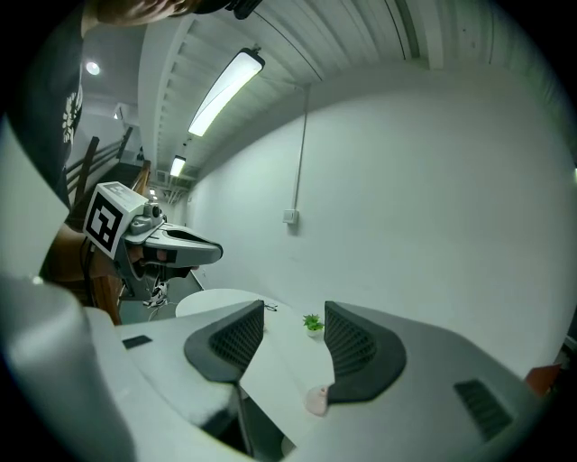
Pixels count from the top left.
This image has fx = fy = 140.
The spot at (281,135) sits 41 in from the camera.
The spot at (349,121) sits 26 in from the camera.
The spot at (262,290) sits 39 in from the camera.
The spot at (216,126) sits 59 in from the camera.
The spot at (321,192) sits 30 in from the camera.
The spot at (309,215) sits 31 in from the camera.
